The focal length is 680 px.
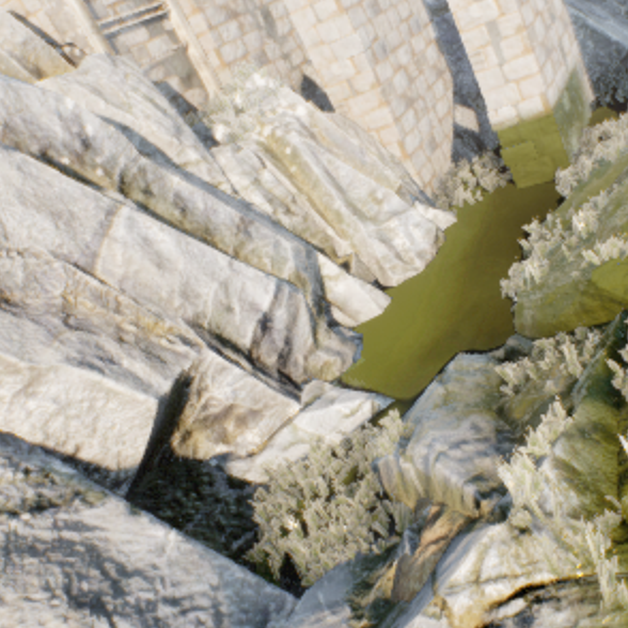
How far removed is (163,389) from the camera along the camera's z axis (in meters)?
7.94

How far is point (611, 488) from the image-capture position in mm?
5120

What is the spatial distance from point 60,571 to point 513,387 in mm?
4775

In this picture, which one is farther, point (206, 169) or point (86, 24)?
point (86, 24)

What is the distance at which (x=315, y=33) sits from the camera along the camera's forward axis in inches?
510

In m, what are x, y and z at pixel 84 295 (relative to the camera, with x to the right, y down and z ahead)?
(-2.58, -0.23, 8.31)

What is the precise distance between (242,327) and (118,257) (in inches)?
72.0

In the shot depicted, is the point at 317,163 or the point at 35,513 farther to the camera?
the point at 317,163

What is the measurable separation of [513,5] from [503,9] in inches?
7.6

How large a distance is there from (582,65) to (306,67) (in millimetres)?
6442

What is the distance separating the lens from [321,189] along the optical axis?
12.3 m

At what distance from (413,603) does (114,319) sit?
4.86 meters

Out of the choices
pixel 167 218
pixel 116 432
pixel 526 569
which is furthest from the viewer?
pixel 167 218

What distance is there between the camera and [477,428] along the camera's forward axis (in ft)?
22.4

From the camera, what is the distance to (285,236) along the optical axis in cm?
1067

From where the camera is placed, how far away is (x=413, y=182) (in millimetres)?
13557

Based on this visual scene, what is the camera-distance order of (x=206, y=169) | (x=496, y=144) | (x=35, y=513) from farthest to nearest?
(x=496, y=144), (x=206, y=169), (x=35, y=513)

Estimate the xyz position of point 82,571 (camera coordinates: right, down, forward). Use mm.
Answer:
(-2022, 2297, 6562)

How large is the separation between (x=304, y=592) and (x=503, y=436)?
2.60 meters

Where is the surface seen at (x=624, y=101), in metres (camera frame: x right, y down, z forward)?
(6.77, -4.62, 13.91)

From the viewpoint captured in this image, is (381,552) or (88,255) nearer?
(381,552)

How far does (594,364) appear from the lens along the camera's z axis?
6151 mm

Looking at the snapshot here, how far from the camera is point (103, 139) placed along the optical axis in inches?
376
